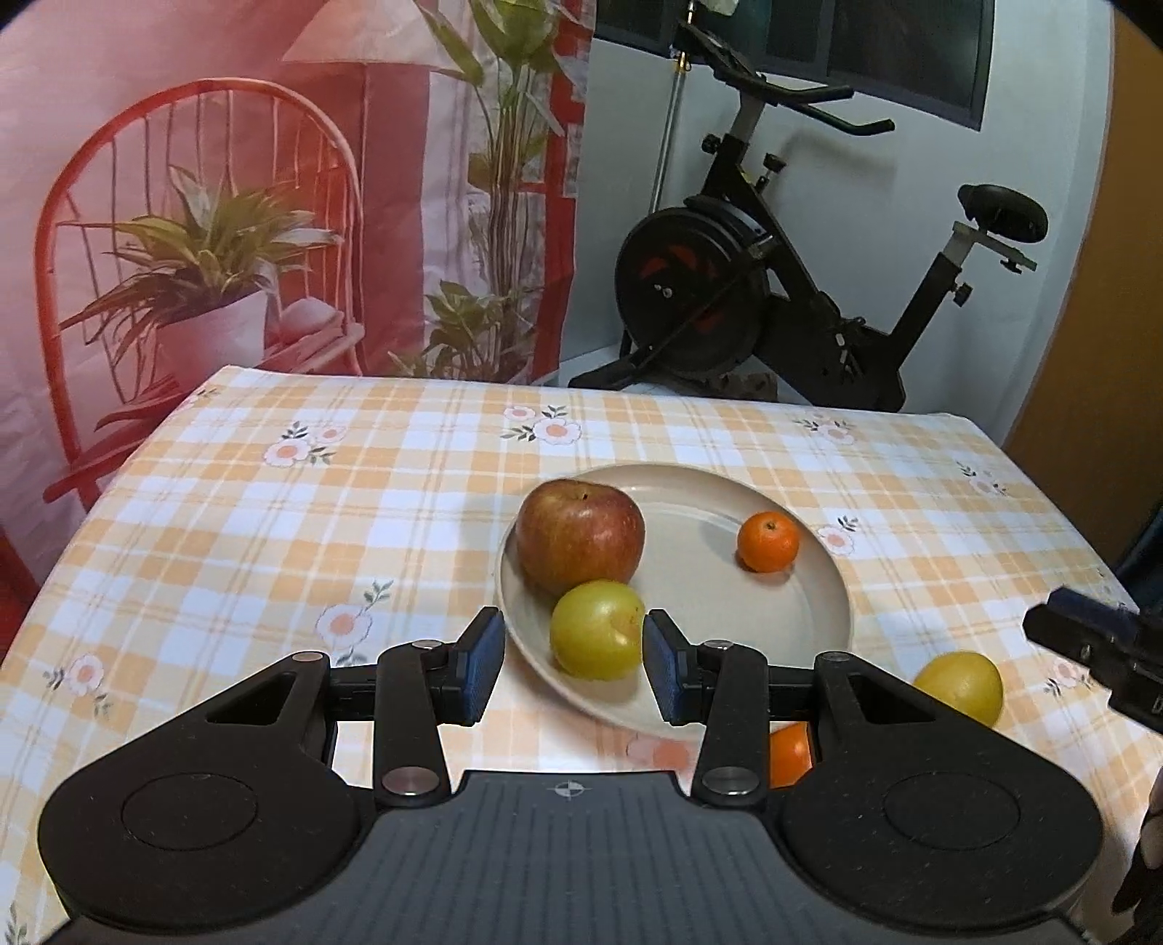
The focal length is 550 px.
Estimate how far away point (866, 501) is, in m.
0.40
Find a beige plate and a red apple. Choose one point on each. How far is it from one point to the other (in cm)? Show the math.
Beige plate: pixel (793, 615), depth ≈ 29.3 cm
Red apple: pixel (575, 529), depth ≈ 26.0 cm
Gap in the image plane ≈ 13.9 cm
Depth gap = 29.3 - 26.0 = 3.3 cm
Total distance = sqrt(gap in the image plane^2 + depth gap^2) = sqrt(13.9^2 + 3.3^2) = 14.3 cm
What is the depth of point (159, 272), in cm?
39.3
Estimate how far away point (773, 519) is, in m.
0.31
